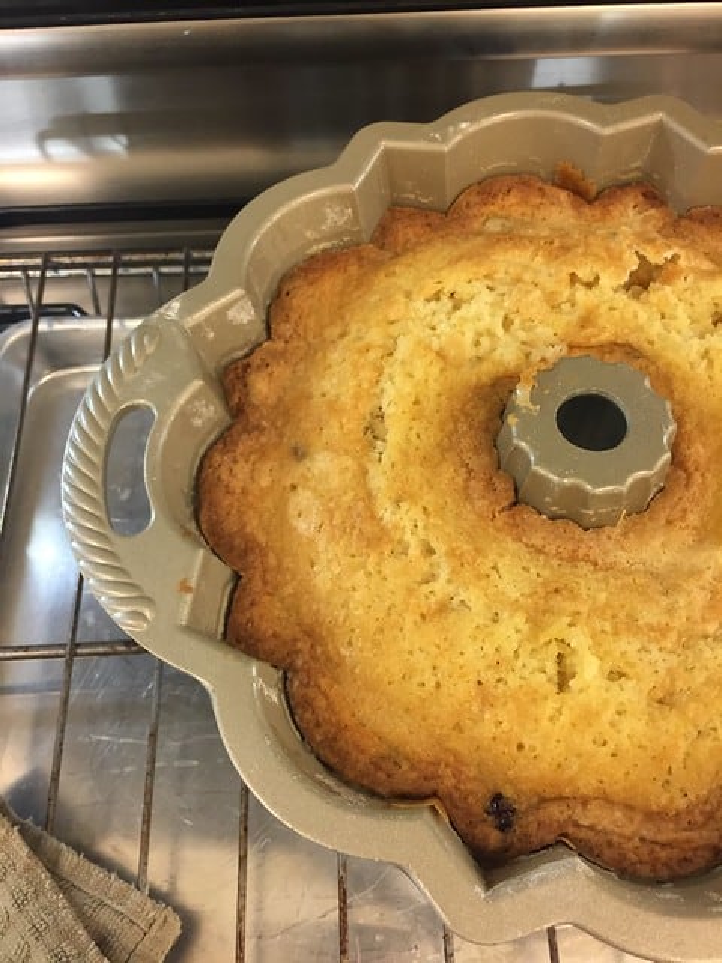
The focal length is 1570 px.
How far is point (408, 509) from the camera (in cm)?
48.3
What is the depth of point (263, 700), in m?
0.460
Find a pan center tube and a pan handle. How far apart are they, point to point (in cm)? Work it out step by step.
Pan center tube: at (587, 441), depth ≈ 50.5 cm
Pan handle: at (167, 477), depth ≈ 48.9 cm
Difference in the image plane ≈ 13.4 cm
Depth difference = 50.5 - 48.9 = 1.6 cm
Straight-line distance = √(difference in the image plane² + depth difference²) = √(13.4² + 1.6²) = 13.5 cm
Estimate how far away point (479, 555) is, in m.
0.478
